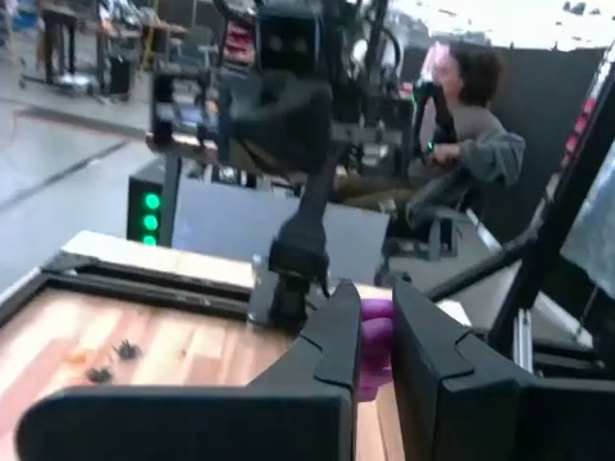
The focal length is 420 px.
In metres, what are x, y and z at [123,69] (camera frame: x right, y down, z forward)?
(-2.271, -1.996, 5.281)

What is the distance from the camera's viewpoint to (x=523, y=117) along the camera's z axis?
3.445 metres

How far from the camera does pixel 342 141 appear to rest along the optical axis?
29.1 cm

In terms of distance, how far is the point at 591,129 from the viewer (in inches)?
21.12

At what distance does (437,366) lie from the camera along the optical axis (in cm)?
6.6

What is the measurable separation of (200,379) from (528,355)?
490mm

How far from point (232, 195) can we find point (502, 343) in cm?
114.2

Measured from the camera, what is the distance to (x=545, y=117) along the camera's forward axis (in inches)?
125.34

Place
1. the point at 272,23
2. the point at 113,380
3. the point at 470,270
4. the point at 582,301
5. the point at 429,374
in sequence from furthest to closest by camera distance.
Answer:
the point at 582,301
the point at 470,270
the point at 113,380
the point at 272,23
the point at 429,374

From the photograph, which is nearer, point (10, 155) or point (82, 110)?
point (10, 155)

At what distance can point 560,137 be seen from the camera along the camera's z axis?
9.799 ft

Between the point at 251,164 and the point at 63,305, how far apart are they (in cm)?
48.7

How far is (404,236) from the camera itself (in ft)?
6.500

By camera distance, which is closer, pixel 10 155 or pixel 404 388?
pixel 404 388

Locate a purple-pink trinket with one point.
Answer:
[372, 346]

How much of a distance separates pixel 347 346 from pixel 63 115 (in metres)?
5.436

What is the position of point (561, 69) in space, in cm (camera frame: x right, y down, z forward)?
(199.6, -126.2, 311.6)

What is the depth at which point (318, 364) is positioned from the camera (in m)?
0.065
